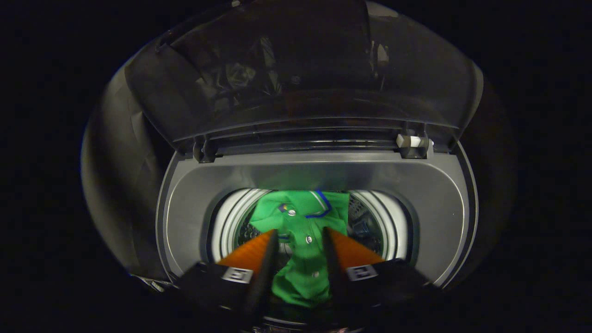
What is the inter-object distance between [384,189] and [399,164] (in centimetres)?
4.7

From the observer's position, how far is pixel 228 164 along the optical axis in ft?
0.519

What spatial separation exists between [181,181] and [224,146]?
3.55 inches

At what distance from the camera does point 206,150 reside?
0.531ft

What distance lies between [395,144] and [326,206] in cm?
11.2

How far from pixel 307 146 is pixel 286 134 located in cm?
2.8

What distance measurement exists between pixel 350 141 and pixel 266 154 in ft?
0.301

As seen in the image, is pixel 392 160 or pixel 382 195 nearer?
pixel 392 160

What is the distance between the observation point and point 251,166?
156 mm

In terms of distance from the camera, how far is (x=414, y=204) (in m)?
0.133

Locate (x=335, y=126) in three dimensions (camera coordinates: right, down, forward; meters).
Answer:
(0.035, -0.049, 0.140)

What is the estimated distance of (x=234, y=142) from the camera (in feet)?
0.563

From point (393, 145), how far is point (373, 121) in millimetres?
38

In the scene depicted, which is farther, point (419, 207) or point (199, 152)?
point (199, 152)

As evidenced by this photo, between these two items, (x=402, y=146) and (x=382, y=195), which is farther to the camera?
(x=382, y=195)

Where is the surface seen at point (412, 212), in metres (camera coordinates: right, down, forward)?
(0.136, 0.061, 0.135)

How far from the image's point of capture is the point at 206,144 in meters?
0.162

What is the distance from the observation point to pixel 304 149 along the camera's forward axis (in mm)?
156

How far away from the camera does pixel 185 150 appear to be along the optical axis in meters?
0.182

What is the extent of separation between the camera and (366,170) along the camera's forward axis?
14.4cm

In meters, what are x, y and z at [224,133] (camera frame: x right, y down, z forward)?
(-0.092, -0.050, 0.159)
